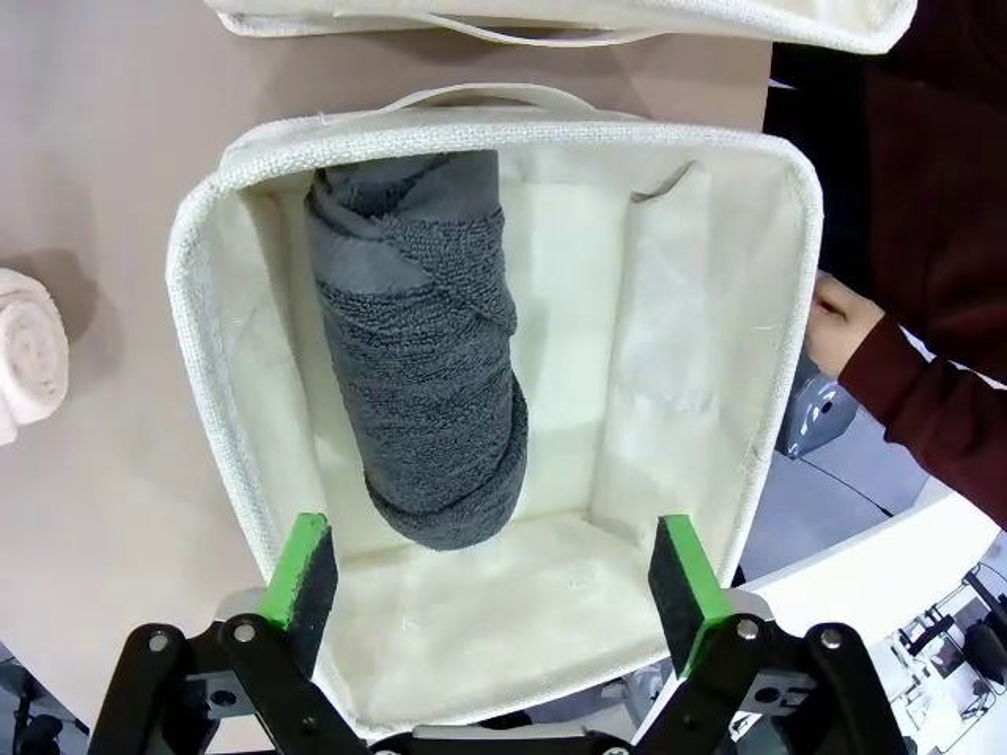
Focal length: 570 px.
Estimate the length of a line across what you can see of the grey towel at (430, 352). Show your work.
Physical size ≈ 6.7 cm
Opposite edges: (334, 364), (507, 343)
Size in pixels = √((507 − 334)² + (364 − 343)²) = 174 px
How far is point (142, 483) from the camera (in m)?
0.282
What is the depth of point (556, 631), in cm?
31.1
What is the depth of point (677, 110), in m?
0.261
